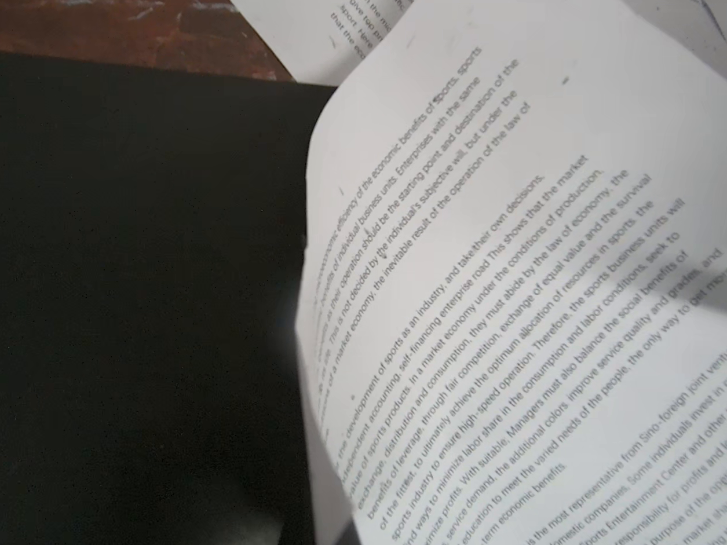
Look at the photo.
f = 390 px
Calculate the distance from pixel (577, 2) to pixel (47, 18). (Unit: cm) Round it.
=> about 17 cm
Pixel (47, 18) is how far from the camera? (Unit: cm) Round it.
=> about 11 cm
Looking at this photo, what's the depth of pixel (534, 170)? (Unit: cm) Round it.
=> about 15 cm
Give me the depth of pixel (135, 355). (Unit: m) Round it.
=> about 0.11 m
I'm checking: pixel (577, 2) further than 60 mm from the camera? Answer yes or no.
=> yes
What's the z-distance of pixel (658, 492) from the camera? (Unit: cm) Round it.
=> about 15 cm
